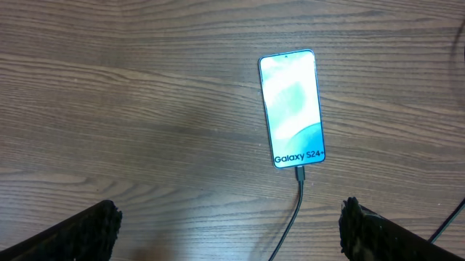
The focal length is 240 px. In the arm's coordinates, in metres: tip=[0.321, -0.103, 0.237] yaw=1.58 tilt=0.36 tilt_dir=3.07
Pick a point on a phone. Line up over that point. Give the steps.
Phone: pixel (288, 69)
Spot straight below the gripper: (227, 138)
Error right in the image ~ 0.082 m
Error up in the image ~ 0.095 m
Image right, in the arm's axes = (cos(yaw), sin(yaw)) = (cos(1.58), sin(1.58)) = (-0.009, 1.000)
Image up, in the arm's axes = (-sin(yaw), cos(yaw)) = (-1.000, -0.009)
Move = error right * image right + error up * image up = 0.082 * (-0.009, 1.000) + 0.095 * (-1.000, -0.009) = (-0.096, 0.081) m
Goal = tip + move = (0.321, -0.103) + (-0.096, 0.081) = (0.225, -0.022) m
Distance to move = sqrt((-0.096)**2 + 0.081**2) = 0.126 m
Lined up already (within 0.02 m)? 0.126 >= 0.02, so no
